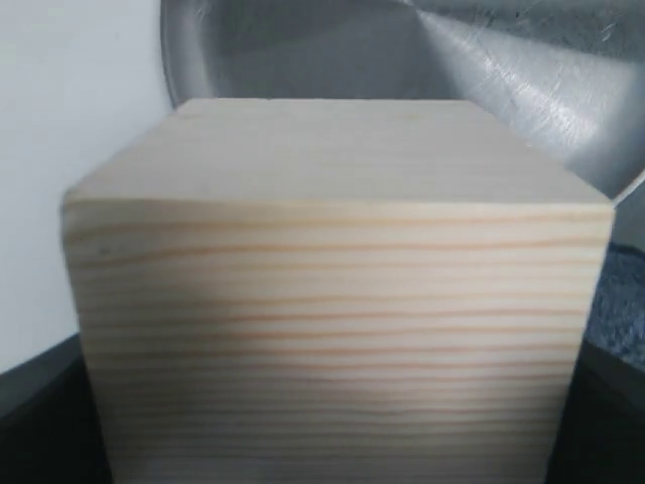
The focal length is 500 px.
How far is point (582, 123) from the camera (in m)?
0.224
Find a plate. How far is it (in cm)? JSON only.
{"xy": [503, 81], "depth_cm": 23.4}
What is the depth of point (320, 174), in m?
0.070
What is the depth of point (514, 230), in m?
0.063
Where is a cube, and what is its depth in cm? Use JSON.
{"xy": [333, 304], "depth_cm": 6.7}
